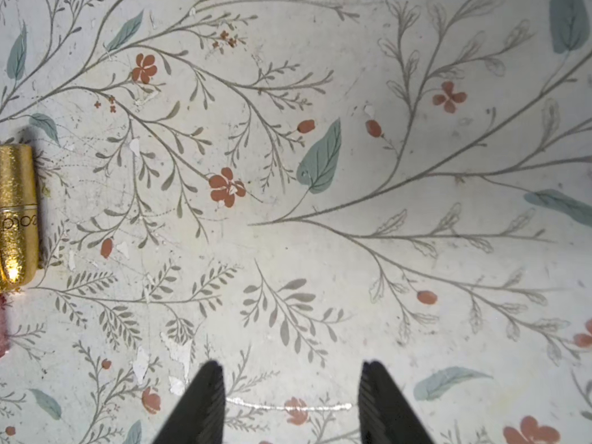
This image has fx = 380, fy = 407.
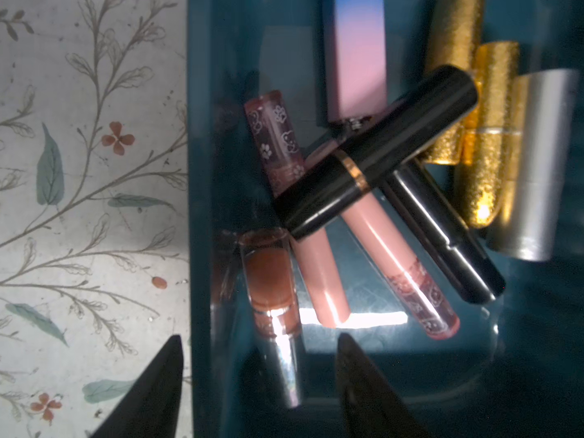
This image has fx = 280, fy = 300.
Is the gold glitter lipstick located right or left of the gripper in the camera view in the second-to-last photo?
left
